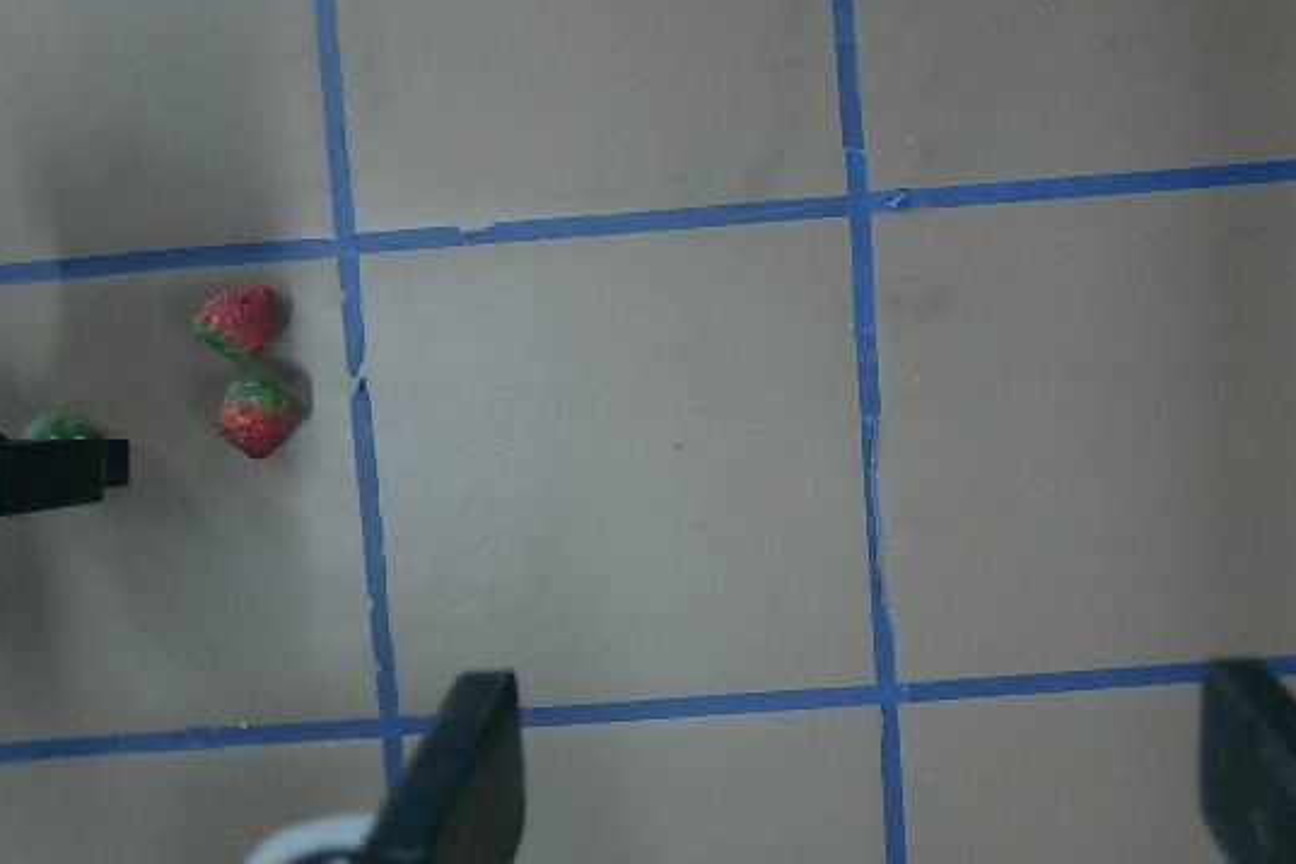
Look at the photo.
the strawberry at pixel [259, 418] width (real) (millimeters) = 34
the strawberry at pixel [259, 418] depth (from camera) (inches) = 20
